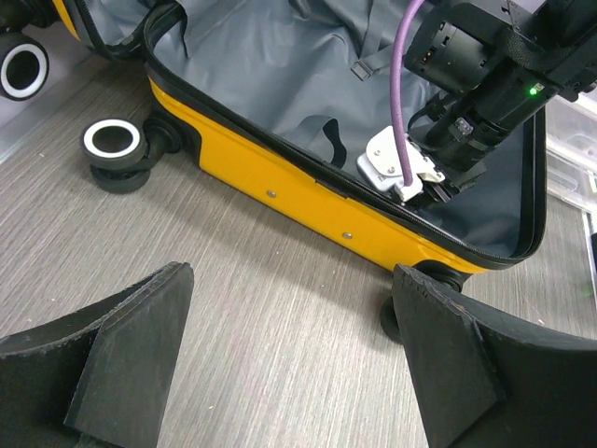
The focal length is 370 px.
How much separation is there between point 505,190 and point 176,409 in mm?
395

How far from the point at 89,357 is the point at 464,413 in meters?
0.086

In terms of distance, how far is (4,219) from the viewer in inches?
12.21

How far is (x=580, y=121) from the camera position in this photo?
0.488 m

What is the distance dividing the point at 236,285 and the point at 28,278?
0.559 ft

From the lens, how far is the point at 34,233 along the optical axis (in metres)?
0.313

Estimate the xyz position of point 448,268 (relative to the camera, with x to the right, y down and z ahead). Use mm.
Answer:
(144, 41, 354)

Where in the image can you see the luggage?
(280, 187)

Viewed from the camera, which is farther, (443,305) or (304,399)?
(304,399)

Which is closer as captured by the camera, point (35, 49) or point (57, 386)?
point (57, 386)

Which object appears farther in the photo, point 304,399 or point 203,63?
point 203,63

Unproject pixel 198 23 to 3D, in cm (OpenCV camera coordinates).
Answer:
(-10.4, -20.8, 37.4)

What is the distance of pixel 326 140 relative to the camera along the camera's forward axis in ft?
1.276

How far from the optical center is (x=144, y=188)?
36.6cm

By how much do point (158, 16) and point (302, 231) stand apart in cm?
24.4

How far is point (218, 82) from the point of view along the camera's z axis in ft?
1.431

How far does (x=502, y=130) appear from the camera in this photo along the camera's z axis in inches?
12.36

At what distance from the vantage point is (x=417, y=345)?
0.119 m
